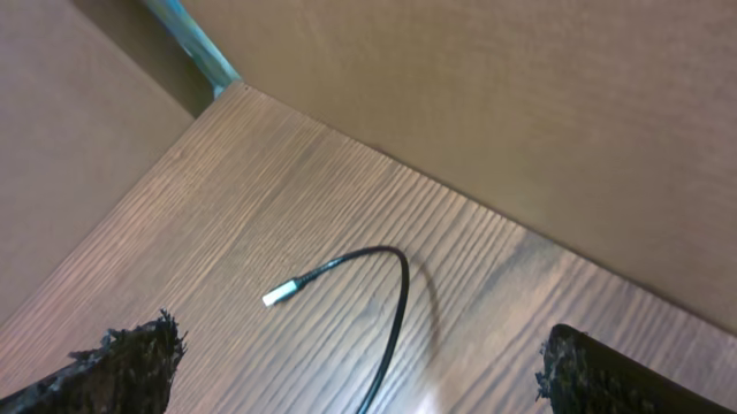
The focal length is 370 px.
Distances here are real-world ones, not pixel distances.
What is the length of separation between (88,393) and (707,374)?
0.28 metres

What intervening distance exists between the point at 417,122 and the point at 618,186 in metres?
0.12

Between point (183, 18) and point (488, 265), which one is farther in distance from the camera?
point (183, 18)

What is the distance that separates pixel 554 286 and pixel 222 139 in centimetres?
34.9

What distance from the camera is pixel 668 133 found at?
0.428 feet

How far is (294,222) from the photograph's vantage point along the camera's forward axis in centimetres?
33.4

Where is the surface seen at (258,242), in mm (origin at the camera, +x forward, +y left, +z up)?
(336, 96, -33)

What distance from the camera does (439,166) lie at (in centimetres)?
28.0

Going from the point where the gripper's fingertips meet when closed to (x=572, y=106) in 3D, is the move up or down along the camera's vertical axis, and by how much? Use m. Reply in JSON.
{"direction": "up", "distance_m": 0.074}

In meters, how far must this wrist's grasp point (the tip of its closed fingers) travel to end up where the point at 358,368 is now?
0.19

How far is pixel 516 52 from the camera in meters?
0.14

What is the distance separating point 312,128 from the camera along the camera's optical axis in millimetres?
378

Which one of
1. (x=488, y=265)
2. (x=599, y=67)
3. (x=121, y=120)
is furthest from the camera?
(x=121, y=120)

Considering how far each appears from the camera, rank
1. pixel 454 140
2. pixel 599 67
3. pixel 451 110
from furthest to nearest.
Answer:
1. pixel 454 140
2. pixel 451 110
3. pixel 599 67

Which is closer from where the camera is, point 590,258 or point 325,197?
point 590,258

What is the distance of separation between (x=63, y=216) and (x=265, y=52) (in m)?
0.27

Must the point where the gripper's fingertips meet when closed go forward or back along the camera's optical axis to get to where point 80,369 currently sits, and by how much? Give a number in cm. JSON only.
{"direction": "back", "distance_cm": 3.0}

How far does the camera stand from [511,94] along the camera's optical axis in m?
0.17

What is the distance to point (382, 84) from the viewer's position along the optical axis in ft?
0.76

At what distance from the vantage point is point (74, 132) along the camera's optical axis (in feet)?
1.15

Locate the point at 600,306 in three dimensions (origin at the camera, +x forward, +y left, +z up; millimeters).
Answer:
(235, -149, -64)

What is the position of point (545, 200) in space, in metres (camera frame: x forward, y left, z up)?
(0.223, -0.108, 0.003)

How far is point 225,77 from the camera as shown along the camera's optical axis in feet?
1.47

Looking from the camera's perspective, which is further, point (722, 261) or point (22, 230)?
point (22, 230)

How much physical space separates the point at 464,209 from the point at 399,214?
0.05 metres

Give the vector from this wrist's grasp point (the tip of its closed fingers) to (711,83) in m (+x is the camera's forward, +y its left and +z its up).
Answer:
(0.014, -0.101, 0.071)

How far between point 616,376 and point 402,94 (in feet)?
0.62
